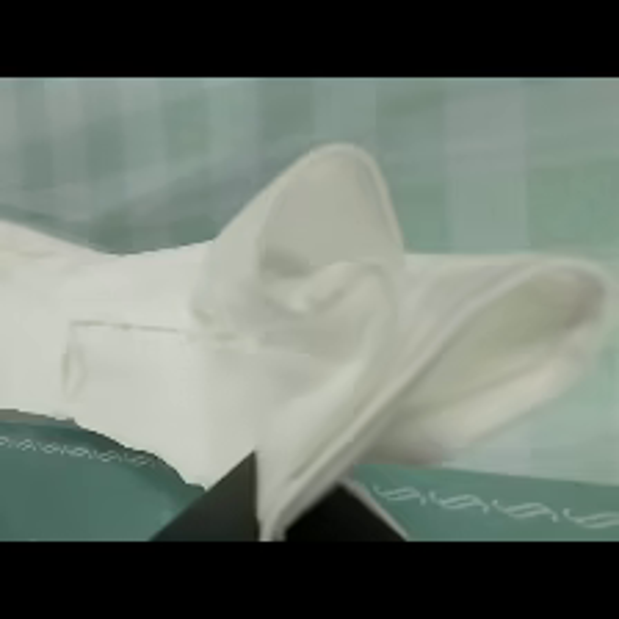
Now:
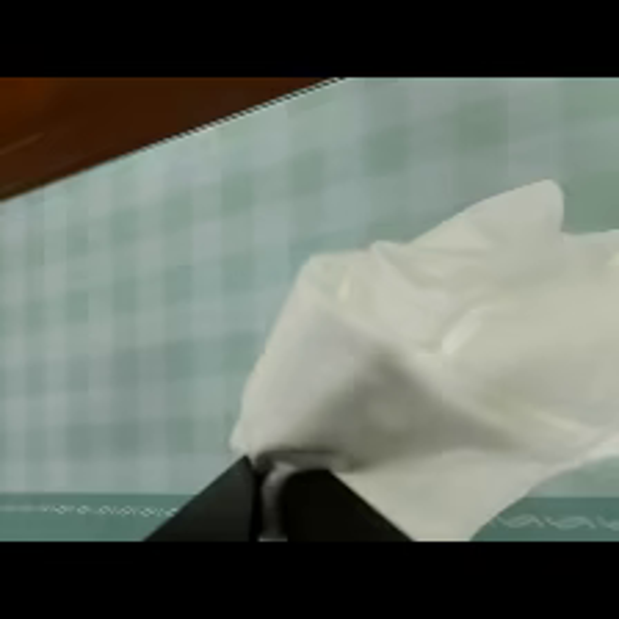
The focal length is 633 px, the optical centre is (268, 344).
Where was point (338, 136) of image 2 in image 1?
out of view
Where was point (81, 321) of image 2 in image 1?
out of view
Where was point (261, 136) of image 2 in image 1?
out of view
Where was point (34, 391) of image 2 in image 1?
out of view
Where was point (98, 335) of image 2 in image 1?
out of view
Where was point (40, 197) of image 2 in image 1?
out of view
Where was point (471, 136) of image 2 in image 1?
out of view
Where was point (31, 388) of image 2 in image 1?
out of view
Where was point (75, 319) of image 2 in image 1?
out of view
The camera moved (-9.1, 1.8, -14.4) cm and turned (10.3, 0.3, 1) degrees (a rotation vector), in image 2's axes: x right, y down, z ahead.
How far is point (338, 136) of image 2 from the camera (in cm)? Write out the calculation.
Same point in image 1: out of view, so can't triangulate
Estimated depth ≈ 57.7 cm
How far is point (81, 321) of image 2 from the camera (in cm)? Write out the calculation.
Same point in image 1: out of view, so can't triangulate
Estimated depth ≈ 74.7 cm
